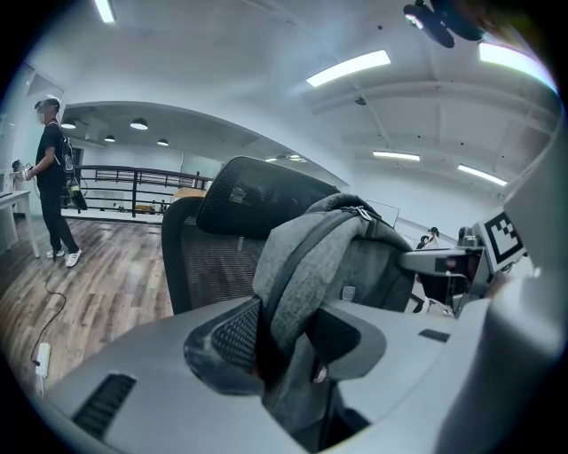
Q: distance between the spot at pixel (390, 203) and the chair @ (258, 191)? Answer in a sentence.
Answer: Between the spot at pixel (390, 203) and the chair @ (258, 191), the distance is 5.277 meters.
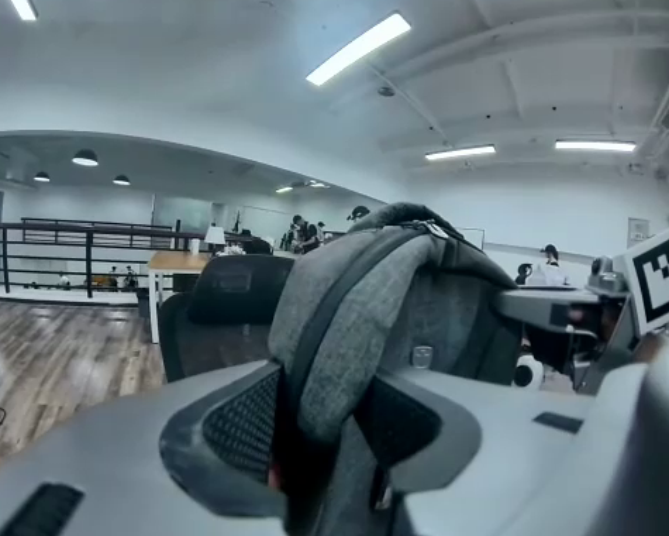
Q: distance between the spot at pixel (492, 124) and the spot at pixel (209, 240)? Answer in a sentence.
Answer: Between the spot at pixel (492, 124) and the spot at pixel (209, 240), the distance is 5.003 meters.
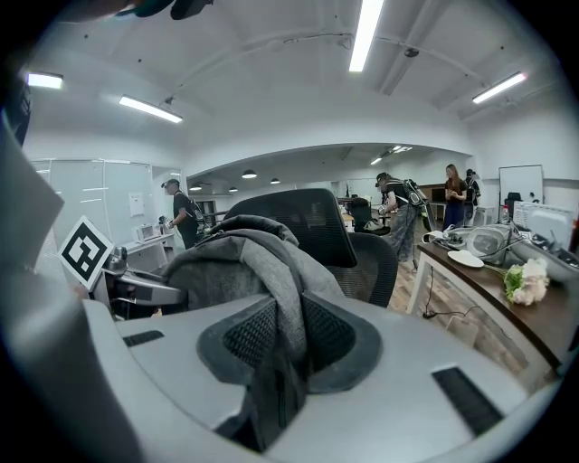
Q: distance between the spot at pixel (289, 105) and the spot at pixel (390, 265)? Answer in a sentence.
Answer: Between the spot at pixel (289, 105) and the spot at pixel (390, 265), the distance is 3.829 meters.
